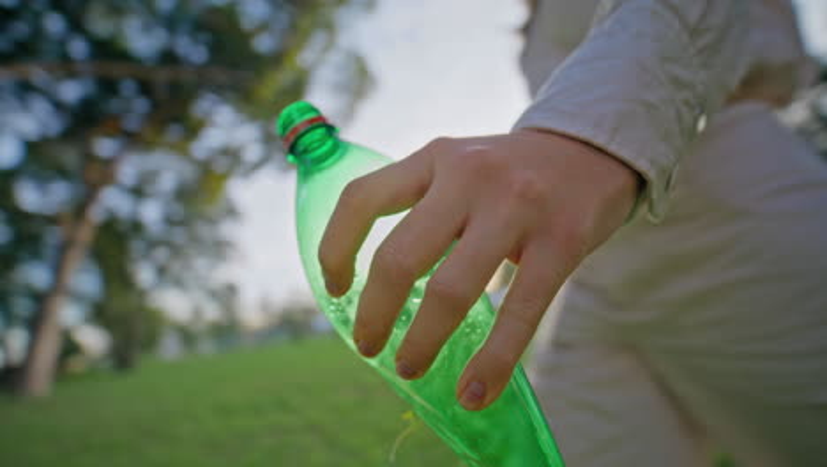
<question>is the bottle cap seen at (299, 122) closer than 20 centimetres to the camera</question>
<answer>No.</answer>
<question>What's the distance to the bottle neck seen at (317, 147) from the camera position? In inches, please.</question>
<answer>17</answer>
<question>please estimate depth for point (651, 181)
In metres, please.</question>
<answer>0.34</answer>
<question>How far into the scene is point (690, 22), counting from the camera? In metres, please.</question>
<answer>0.38</answer>
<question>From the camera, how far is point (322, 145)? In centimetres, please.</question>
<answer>44</answer>
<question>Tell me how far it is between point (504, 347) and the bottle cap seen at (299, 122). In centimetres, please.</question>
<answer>21</answer>
